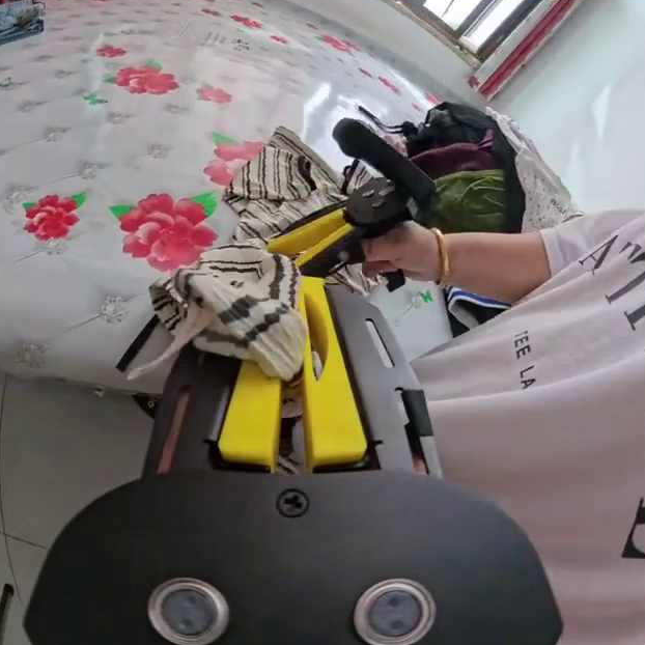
Report the depth difference of the spot at pixel (478, 84) with respect to the spot at pixel (123, 410). Report lengths in centimetres. Roughly is fine. Answer in a sentence.
Depth difference is 120 cm.
checking depth order, the spot at pixel (539, 181) or the spot at pixel (439, 30) nearer the camera? Tell me briefly.
the spot at pixel (539, 181)
Give the depth of the spot at pixel (168, 110) relative to the camera. Report lengths in centimetres. Roughly is fine. Tell me briefly.
Depth: 39 cm.
I want to know how far the spot at pixel (270, 212) is from the camera. Report lengths in centimetres. Roughly is fine. Answer in a sentence.
It's about 41 cm away.
From this vantage point, how far off is the spot at pixel (116, 50)? Report lengths in centimetres. Roughly is fine. Answer in a sentence.
I'd estimate 37 cm.
